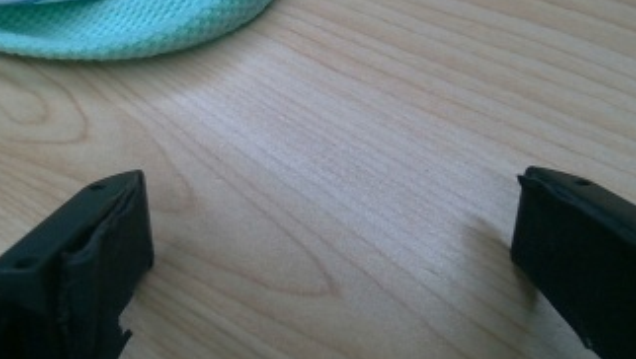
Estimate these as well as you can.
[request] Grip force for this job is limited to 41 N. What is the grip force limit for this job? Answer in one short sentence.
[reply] The grip force limit is 41 N.
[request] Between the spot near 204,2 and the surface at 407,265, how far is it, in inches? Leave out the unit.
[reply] 3.5
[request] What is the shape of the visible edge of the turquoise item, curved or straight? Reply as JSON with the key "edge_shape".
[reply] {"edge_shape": "curved"}
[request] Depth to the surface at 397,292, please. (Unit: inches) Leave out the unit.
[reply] 3.9
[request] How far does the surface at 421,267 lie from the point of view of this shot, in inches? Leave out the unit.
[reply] 4.0
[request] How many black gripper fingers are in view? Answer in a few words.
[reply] Two fingers
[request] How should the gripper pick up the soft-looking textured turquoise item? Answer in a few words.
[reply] Pinch its edge gently
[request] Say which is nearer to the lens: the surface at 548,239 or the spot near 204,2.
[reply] surface at 548,239
